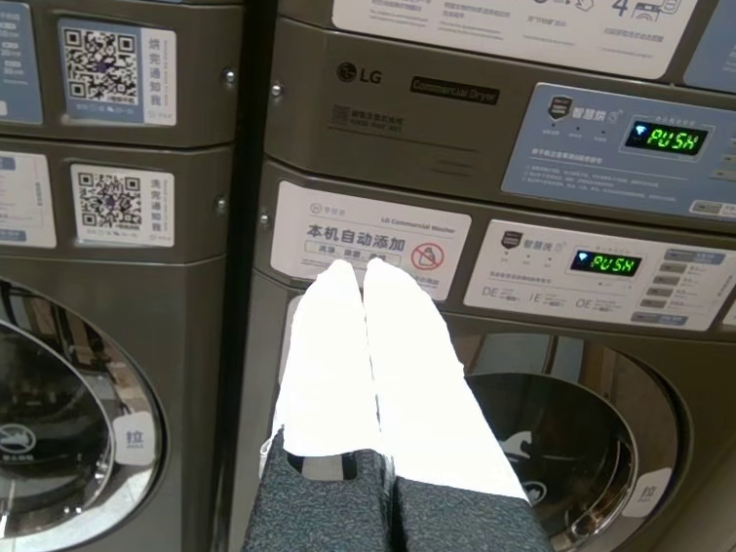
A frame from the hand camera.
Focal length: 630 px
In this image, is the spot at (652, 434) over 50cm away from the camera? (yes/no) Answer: Yes.
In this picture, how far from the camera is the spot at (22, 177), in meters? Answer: The depth is 0.592m.
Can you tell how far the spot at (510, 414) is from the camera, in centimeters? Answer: Close to 81.9cm.
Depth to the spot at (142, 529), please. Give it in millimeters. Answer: Depth: 923mm.
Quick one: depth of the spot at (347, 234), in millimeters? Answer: I'd say 648mm.
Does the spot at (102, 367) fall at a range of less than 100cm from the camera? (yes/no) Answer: Yes.
